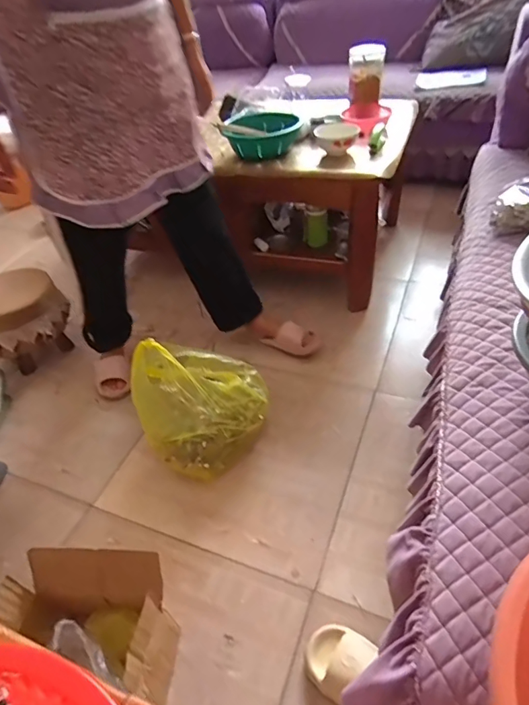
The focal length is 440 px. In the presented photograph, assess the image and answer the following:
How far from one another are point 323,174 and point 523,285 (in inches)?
33.07

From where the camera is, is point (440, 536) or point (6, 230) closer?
point (440, 536)

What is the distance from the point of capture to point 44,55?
2.560 ft

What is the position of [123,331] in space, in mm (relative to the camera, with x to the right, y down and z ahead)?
(-442, -66, 1391)

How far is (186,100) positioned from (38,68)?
0.31 metres

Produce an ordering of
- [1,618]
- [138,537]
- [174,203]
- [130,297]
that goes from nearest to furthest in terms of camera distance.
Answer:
[1,618]
[138,537]
[174,203]
[130,297]

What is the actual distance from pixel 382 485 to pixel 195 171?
35.32 inches

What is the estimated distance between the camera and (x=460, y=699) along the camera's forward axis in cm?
47.4

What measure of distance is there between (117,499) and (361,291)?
1028 millimetres

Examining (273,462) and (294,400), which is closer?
(273,462)

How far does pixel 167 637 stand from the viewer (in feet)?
2.74

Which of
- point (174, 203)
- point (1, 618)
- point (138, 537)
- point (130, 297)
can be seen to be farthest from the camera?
point (130, 297)

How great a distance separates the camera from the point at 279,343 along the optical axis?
1.47m

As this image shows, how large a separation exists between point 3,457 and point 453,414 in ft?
4.10

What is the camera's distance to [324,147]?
137.8 centimetres

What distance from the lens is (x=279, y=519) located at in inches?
41.26

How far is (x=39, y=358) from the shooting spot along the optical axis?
61.15 inches

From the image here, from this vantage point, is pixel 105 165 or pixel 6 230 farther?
pixel 6 230

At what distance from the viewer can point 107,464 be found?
121.4cm

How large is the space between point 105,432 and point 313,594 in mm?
726

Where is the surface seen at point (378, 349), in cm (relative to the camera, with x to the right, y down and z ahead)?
(39.3, -1.0, 153.7)

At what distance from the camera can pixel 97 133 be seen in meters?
0.87

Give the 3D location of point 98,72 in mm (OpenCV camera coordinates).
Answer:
(-303, -510, 811)
